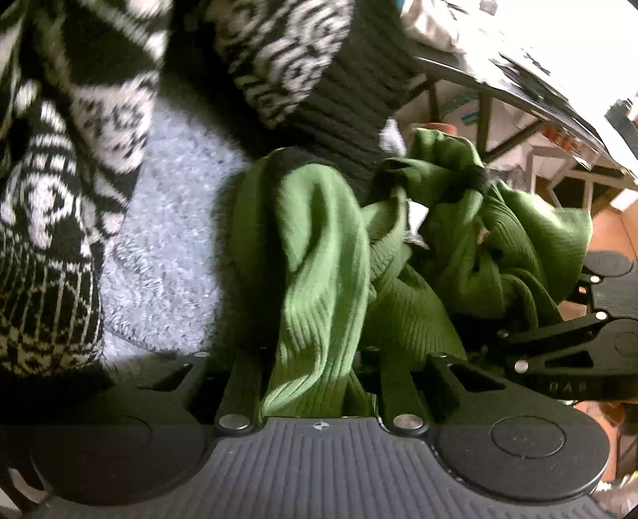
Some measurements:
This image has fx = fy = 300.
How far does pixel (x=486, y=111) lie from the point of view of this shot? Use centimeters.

Approx. 52.0 cm.

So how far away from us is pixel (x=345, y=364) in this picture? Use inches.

Approx. 3.6 in.

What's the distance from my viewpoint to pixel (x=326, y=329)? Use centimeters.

Approx. 9.2 cm.

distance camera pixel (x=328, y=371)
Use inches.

Approx. 3.5 in.

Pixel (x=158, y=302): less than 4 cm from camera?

No.

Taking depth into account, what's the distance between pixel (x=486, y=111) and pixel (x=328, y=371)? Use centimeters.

Approx. 67.7 cm.

